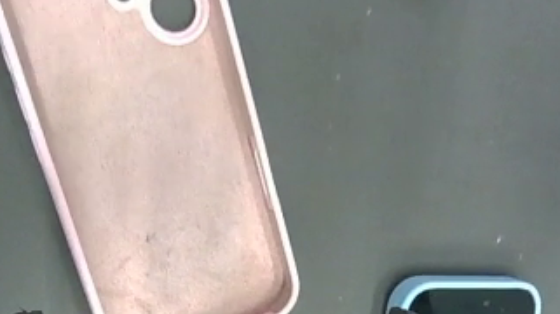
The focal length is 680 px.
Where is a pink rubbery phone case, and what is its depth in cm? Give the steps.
Location: (138, 109)
Edge pixels: (41, 162), (252, 103)
Size in pixels = sqrt((252 - 41)**2 + (162 - 103)**2) = 219 px
Actual size ~ 7.6 cm
Distance = focal length * actual size / size in pixels = 680 * 7.6 / 219 = 23.6 cm
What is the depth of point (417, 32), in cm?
27.0
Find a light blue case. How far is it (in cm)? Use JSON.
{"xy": [410, 288], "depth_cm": 27.8}
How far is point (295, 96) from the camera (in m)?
0.256
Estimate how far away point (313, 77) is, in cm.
25.8
